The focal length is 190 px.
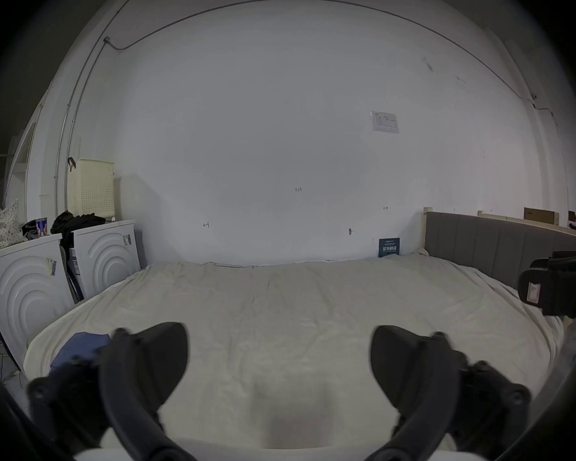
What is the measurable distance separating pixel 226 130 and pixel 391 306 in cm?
135.6

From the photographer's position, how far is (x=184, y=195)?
118.3 centimetres

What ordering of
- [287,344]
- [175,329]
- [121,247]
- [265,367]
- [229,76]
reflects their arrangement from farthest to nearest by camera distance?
1. [229,76]
2. [121,247]
3. [287,344]
4. [265,367]
5. [175,329]

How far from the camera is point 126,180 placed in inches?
45.81

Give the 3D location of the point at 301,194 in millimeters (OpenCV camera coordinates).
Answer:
(88, -228, 1183)

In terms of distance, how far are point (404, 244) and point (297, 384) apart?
126.8 cm

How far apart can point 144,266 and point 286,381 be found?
1.542m

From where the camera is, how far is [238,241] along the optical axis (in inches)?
47.99

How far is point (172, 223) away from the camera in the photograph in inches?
47.57

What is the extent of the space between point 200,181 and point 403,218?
1.465 m

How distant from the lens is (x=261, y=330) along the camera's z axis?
18.97 inches

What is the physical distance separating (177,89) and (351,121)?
1395 mm

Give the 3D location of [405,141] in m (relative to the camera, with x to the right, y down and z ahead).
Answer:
(0.885, -0.674, 1.123)

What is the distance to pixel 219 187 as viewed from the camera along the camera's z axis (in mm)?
1178

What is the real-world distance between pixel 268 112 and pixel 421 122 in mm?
1206

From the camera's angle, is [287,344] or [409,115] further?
[409,115]

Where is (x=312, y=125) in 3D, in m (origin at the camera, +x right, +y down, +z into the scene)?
(0.165, -0.703, 1.121)

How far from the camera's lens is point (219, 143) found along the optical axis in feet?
3.727

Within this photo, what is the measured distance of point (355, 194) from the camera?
1.182 metres

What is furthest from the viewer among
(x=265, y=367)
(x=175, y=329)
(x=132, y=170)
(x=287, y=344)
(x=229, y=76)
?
(x=132, y=170)

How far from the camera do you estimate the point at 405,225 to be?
3.942ft

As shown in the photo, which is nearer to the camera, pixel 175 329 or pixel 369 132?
pixel 175 329

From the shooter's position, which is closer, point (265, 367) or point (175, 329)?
point (175, 329)
